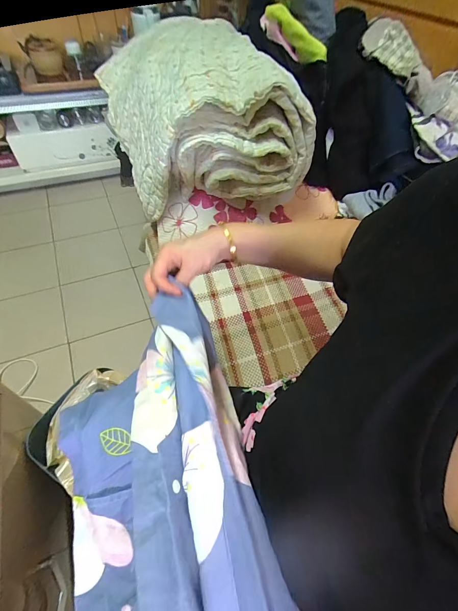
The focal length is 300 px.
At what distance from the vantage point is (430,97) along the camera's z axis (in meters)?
0.65

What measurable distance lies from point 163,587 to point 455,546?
0.718 feet

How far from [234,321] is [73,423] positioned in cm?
41.8

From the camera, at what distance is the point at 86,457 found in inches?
16.39

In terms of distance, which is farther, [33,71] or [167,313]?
[33,71]

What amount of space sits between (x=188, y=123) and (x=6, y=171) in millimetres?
1526

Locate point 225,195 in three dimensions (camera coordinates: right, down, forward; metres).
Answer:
(-0.008, -0.274, 0.746)

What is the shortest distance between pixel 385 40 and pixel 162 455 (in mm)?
940

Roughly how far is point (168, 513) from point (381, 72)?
945 mm

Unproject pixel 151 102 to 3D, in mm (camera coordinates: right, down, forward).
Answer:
(-181, -472, 700)

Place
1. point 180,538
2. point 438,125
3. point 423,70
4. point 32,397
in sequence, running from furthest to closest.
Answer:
point 32,397 > point 438,125 > point 423,70 > point 180,538

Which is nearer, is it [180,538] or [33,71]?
[180,538]

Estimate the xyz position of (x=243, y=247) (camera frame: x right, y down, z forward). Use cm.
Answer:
(2.1, -8.8, 45.2)

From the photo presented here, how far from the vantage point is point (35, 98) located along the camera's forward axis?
144.0 cm

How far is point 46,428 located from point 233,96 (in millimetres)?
785

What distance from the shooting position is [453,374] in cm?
19.3

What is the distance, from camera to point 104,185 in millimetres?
1650

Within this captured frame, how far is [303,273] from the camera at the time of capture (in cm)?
48.1

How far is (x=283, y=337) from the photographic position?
73.8 cm

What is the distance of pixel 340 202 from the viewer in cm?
86.5

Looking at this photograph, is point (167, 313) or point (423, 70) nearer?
point (167, 313)

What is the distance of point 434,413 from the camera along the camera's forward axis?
19.9cm

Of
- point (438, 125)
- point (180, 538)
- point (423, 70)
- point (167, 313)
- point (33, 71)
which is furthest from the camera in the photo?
point (33, 71)
